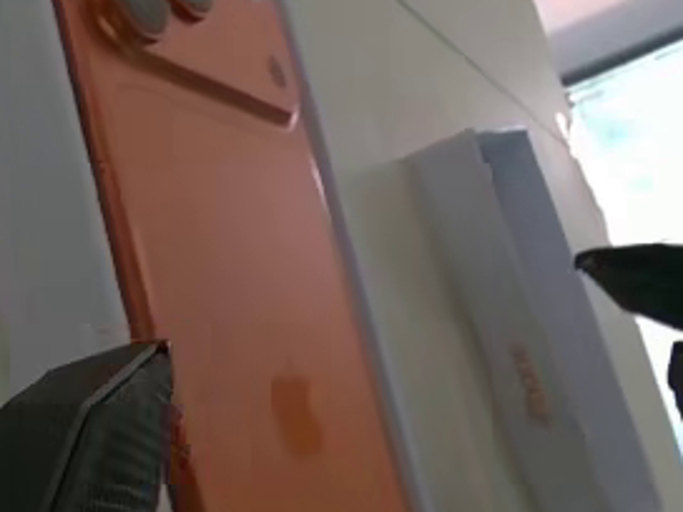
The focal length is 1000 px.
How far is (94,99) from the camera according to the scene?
148mm

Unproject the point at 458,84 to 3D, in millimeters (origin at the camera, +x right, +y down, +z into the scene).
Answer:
(52, -77, 452)

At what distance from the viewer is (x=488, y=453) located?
322 millimetres

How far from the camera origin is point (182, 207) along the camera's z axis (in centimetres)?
16.0

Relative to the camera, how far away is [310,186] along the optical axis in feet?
0.719

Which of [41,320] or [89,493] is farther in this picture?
[41,320]

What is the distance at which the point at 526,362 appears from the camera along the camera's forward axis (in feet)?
1.128

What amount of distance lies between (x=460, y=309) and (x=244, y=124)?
0.168 metres

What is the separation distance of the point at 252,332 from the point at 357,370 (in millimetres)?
46

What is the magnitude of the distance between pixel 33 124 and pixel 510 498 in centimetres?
23.2

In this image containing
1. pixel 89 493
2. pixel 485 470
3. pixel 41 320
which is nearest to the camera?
pixel 89 493

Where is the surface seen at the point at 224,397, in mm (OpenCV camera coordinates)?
(-18, 22, 152)

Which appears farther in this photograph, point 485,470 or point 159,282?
point 485,470

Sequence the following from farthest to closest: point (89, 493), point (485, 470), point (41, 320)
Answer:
point (485, 470)
point (41, 320)
point (89, 493)

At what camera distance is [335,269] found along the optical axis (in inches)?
8.55

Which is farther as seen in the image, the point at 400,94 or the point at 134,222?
the point at 400,94

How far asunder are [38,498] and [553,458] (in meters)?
0.296

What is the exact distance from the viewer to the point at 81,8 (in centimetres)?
15.4

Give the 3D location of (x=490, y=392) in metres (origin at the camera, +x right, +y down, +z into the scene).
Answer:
(0.052, 0.048, 0.346)

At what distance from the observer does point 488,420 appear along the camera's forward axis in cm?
33.3

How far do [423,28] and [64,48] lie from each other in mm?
306

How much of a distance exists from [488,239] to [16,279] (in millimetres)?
225

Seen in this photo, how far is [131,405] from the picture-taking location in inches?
3.53
